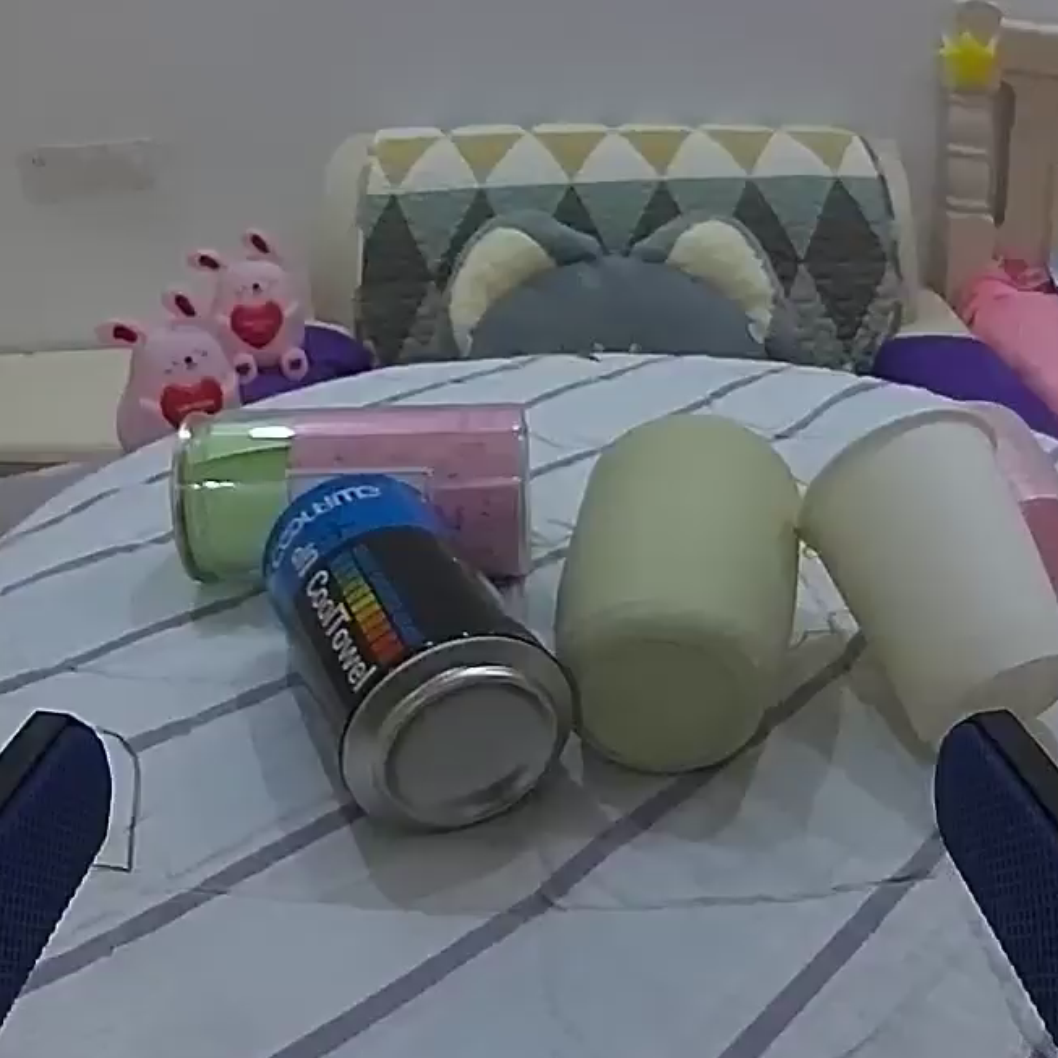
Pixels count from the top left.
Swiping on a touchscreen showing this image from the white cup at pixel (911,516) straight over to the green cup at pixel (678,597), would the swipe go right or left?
left
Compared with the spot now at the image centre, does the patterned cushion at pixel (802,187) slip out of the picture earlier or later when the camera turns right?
later
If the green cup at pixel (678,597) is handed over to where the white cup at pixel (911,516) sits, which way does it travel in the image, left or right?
right
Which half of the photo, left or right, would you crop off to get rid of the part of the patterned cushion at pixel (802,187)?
right
